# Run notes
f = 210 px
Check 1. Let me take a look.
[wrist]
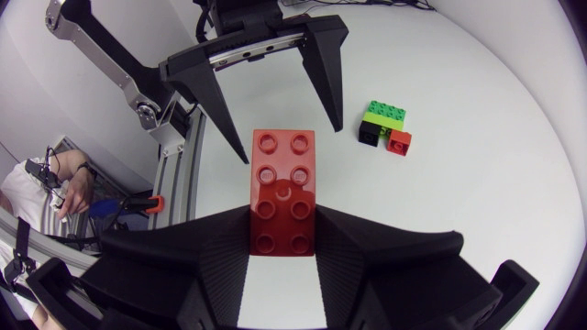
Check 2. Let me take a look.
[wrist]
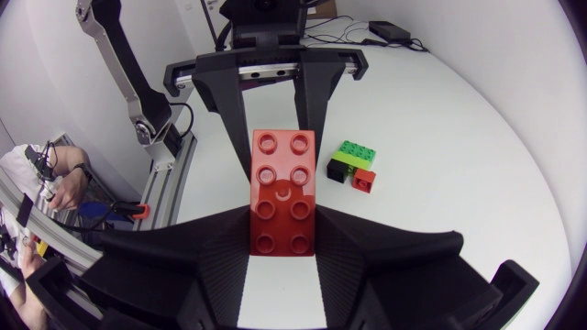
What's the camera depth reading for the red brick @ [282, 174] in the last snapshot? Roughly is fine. around 99 millimeters
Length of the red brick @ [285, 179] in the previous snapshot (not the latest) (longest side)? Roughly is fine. around 61 millimeters
